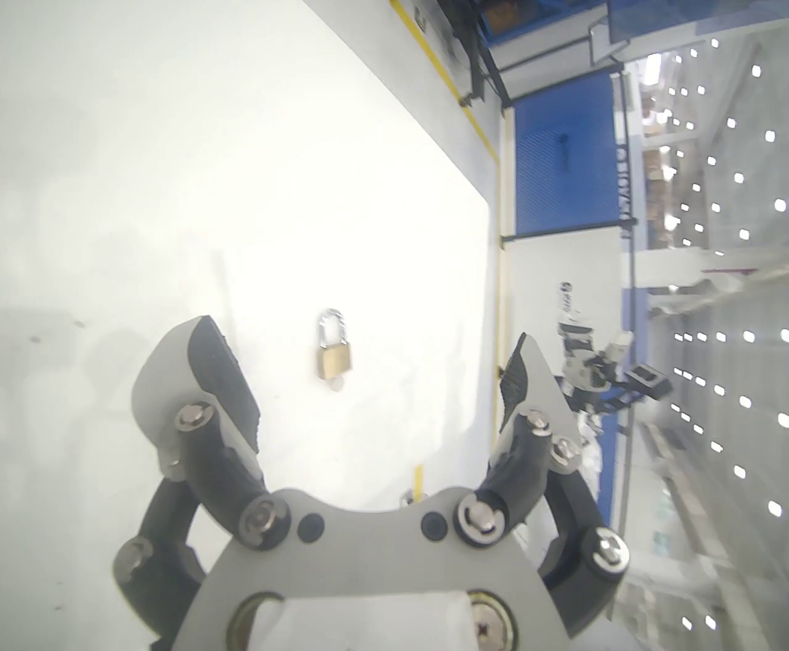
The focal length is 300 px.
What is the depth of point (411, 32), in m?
1.733
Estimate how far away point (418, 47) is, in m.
1.803
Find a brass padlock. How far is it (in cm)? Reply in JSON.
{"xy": [333, 358], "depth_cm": 34.1}
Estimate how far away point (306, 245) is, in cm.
30.9
